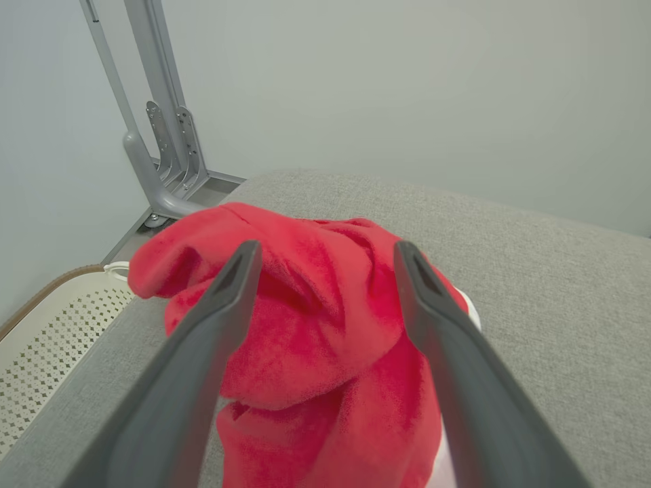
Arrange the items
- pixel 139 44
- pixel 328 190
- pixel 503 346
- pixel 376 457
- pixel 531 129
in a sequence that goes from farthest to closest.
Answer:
pixel 139 44, pixel 531 129, pixel 328 190, pixel 503 346, pixel 376 457

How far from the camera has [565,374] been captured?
0.202 metres

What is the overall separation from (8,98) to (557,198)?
841 millimetres

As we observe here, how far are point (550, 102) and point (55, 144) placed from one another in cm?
73.2

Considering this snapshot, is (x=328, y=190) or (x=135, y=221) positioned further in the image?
(x=135, y=221)

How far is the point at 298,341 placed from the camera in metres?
0.120

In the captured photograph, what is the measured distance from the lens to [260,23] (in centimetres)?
53.9

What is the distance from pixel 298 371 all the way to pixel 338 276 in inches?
1.40

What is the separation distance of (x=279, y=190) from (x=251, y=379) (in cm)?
25.2

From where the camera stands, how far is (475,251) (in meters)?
0.277

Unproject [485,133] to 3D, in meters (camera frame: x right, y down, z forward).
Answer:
(0.271, -0.187, 0.558)

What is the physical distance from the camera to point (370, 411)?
0.381 ft

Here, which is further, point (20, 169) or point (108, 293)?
point (108, 293)

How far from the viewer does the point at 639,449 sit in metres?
0.173

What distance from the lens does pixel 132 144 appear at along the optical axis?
1.951 feet

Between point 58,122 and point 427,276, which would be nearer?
point 427,276

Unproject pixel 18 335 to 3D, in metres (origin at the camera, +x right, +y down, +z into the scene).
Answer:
(-0.428, 0.129, 0.437)

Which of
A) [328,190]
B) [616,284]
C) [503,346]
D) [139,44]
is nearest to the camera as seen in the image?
[503,346]

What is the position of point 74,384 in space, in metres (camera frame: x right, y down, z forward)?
(-0.162, 0.091, 0.206)

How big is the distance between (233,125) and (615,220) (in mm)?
759

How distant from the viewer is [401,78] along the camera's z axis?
21.10 inches

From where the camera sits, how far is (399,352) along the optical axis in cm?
12.5

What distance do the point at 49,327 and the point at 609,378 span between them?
0.650 m
